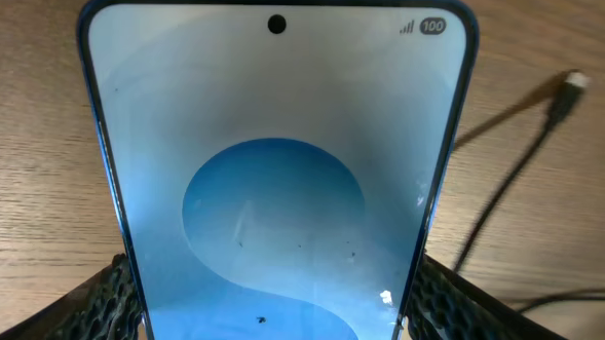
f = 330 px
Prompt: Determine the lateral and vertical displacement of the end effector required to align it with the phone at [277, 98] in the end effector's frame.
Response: 0.0 inches right, 2.1 inches up

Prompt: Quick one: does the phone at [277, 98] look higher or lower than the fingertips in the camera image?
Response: higher

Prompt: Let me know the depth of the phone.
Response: about 2.6 inches

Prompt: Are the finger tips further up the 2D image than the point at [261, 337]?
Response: yes

